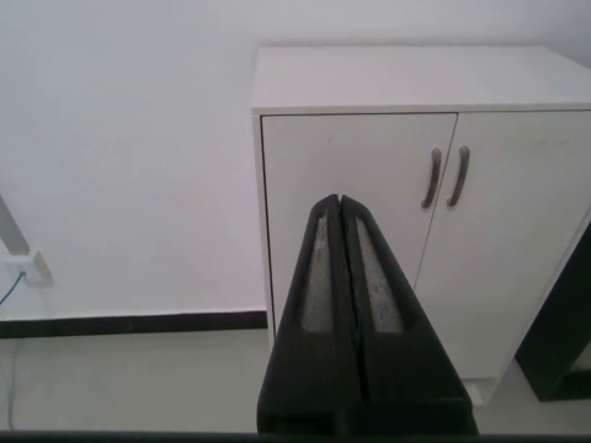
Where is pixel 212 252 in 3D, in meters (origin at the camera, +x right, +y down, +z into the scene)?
(-0.165, 0.063, 0.814)

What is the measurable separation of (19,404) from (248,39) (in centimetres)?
84.0

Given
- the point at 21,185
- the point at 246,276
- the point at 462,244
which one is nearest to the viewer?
the point at 462,244

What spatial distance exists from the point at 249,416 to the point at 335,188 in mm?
569

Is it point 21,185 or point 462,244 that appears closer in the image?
point 462,244

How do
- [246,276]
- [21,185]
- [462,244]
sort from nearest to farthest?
[462,244], [21,185], [246,276]

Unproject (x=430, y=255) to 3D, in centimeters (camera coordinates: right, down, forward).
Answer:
(18.0, 4.5, 53.4)

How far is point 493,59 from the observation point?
53.1cm

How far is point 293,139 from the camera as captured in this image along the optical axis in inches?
16.33

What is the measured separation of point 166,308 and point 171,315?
0.068 feet

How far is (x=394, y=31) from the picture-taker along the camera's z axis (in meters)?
0.585

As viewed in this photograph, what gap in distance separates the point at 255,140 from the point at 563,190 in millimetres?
371

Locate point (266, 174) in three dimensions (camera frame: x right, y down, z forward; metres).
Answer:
(-0.030, -0.050, 0.436)

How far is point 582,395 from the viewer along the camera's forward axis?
81.6cm

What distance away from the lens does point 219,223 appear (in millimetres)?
770

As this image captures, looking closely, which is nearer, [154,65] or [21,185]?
[154,65]

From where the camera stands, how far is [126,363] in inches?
34.93

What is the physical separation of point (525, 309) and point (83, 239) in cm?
78.1

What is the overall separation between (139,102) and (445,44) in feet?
1.535

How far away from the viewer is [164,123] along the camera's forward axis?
650 millimetres

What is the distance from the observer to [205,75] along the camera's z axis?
0.609 meters

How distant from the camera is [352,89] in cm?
43.1

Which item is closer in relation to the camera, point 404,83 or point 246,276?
point 404,83
